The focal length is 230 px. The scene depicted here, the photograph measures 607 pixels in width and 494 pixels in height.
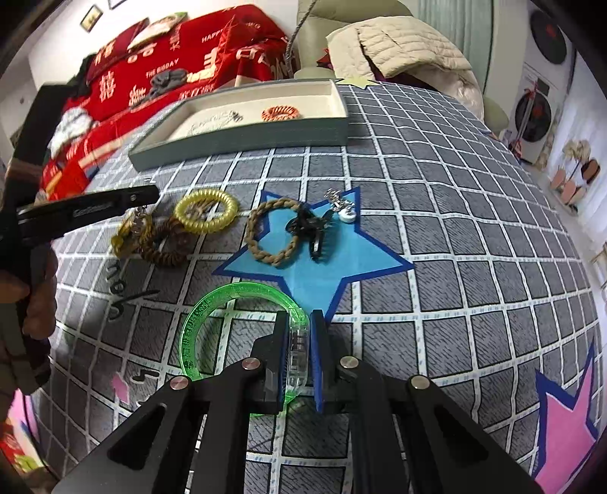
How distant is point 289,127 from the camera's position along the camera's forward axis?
219 mm

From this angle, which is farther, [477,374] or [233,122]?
[233,122]

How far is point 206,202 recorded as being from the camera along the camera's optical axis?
0.197 meters

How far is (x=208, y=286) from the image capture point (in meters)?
0.153

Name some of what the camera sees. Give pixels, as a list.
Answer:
- green bangle (228, 304)

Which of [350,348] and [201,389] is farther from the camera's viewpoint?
[350,348]

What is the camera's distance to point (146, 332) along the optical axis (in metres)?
0.135

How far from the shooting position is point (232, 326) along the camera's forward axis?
0.446 feet

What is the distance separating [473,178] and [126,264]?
36.9 cm

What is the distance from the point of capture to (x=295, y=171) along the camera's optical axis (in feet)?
0.702

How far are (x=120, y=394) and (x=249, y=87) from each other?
0.471m

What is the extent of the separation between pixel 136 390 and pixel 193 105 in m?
0.475

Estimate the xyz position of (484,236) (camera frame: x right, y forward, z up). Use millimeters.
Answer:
(163, 154, 21)

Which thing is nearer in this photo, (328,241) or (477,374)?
(477,374)

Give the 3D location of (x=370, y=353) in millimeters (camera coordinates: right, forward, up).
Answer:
(41, 120, -52)

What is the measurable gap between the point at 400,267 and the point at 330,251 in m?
0.049

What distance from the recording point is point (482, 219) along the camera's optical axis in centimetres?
16.5

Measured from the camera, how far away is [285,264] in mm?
157
